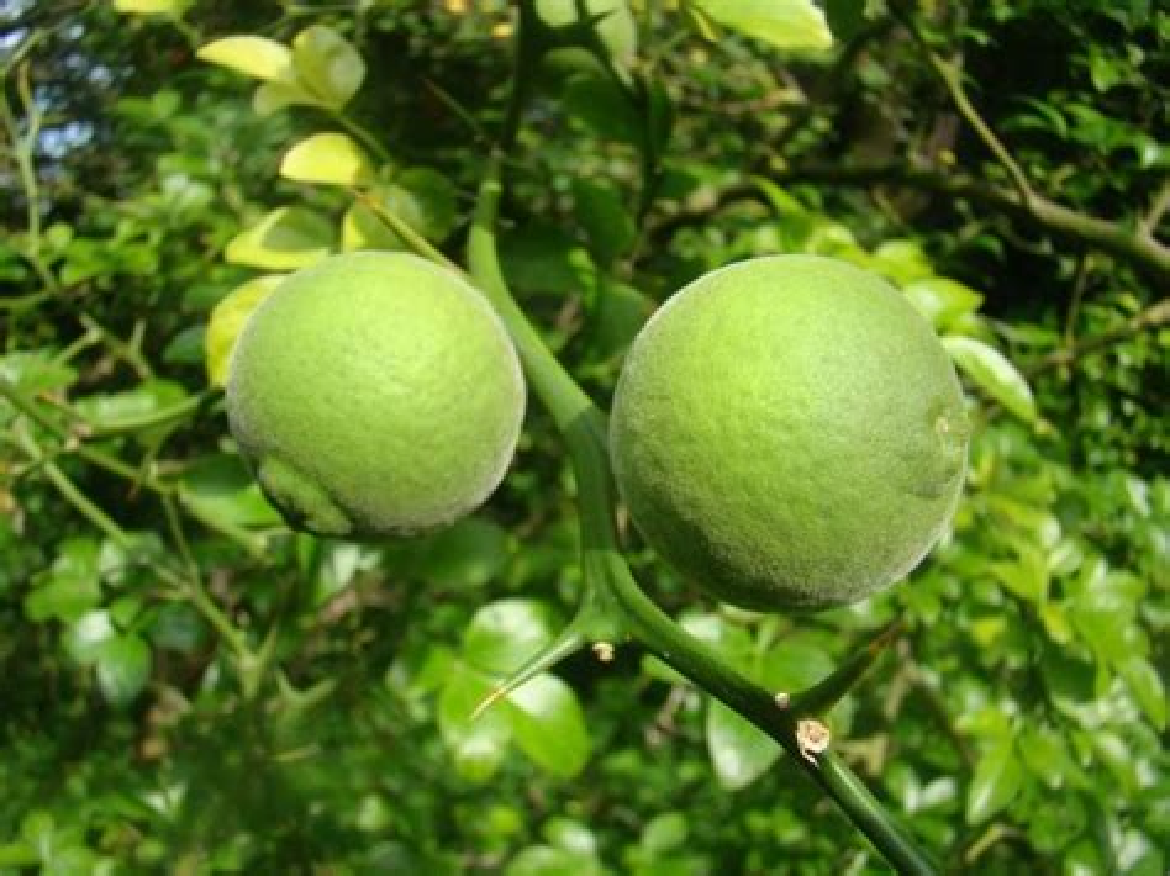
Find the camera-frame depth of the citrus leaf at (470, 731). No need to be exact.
Around 27 cm.

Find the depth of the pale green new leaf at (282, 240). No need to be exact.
Around 28 cm.

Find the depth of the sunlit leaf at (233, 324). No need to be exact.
Around 27 cm.

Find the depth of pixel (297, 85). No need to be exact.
Around 30 cm.

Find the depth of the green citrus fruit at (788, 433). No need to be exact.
Around 20 cm.

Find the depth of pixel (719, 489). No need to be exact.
Around 21 cm.

